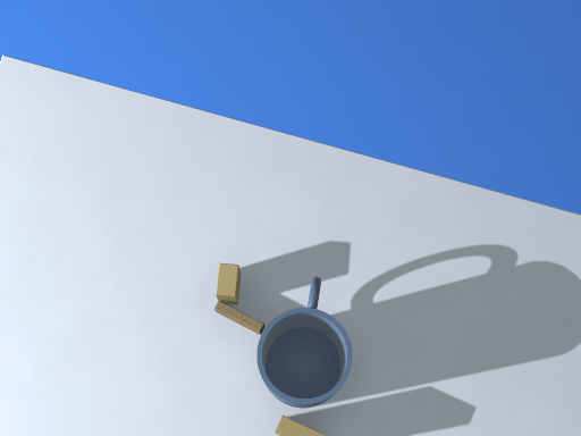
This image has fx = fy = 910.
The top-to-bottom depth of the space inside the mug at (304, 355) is 98 millimetres.
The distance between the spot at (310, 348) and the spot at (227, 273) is 122 millimetres.
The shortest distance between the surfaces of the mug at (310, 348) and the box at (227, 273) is 50 millimetres.
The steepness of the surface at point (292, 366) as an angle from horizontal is 0°.
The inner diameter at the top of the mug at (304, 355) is 82 millimetres.
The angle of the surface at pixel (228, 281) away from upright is 90°.
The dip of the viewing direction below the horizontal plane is 75°.
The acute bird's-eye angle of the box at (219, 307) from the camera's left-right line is 27°.
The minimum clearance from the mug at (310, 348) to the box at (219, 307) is 10 millimetres.
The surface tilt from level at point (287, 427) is 0°.
